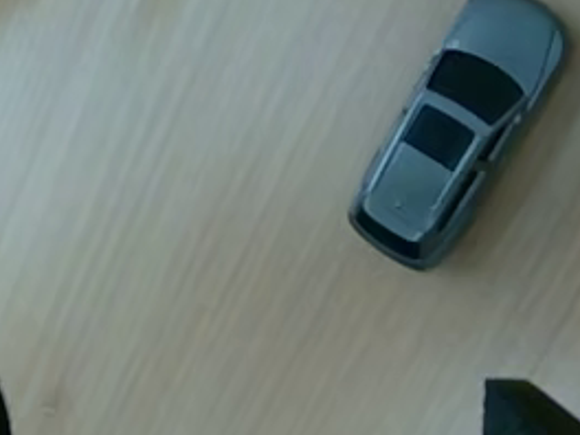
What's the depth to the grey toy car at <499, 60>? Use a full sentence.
In camera coordinates, the grey toy car at <499, 60> has a depth of 19 centimeters.

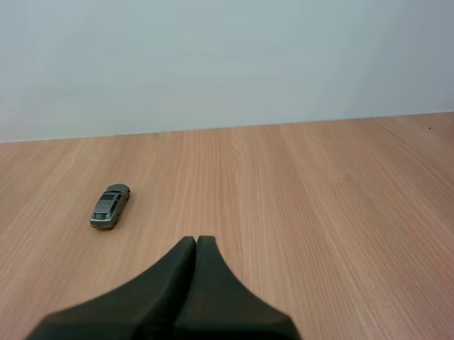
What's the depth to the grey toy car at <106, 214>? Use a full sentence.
In camera coordinates, the grey toy car at <106, 214> has a depth of 29 centimeters.

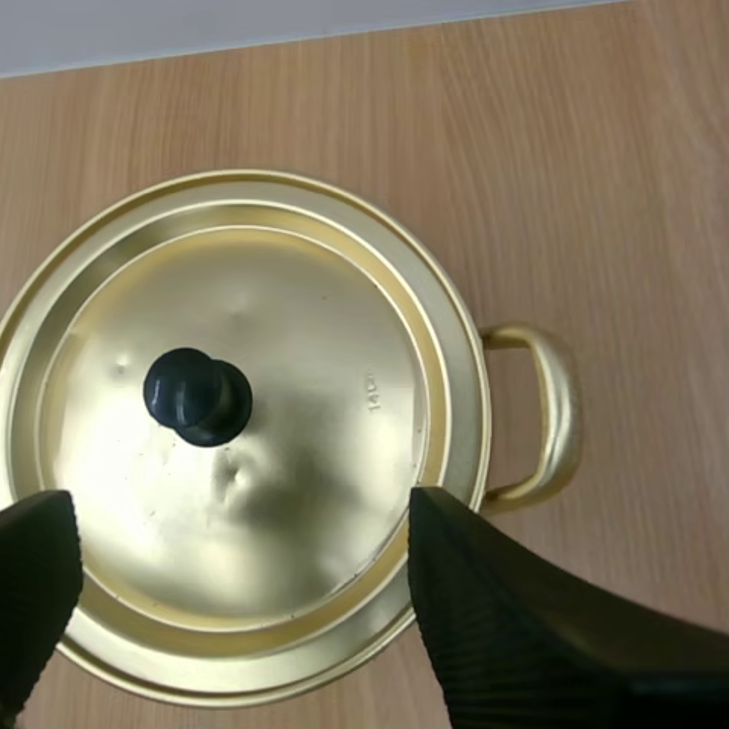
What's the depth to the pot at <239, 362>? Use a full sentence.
In camera coordinates, the pot at <239, 362> has a depth of 19 centimeters.

